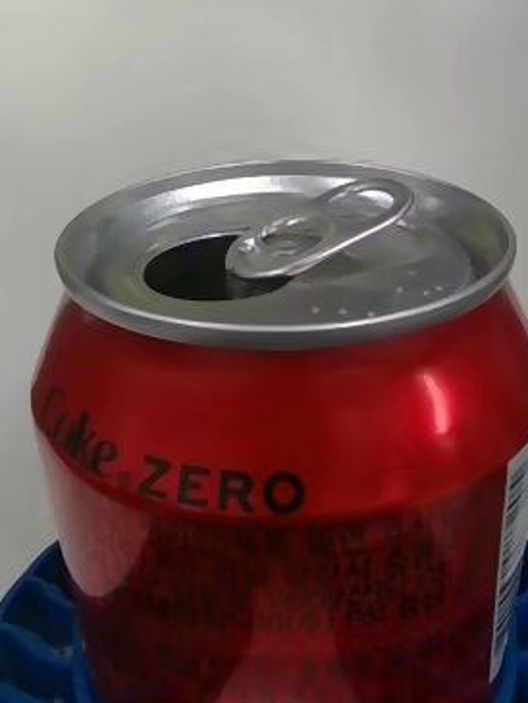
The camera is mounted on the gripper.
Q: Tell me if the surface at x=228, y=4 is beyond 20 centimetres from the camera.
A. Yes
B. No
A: A
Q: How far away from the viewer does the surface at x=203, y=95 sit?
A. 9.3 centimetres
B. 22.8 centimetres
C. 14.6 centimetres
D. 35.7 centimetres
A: D
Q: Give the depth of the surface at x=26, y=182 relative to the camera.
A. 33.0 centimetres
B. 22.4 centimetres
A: A
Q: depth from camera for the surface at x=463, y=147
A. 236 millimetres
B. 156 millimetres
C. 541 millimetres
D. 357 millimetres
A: D
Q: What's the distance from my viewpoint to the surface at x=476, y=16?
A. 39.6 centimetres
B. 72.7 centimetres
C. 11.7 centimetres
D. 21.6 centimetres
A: A
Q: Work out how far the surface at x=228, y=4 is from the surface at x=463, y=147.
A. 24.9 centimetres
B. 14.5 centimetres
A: B
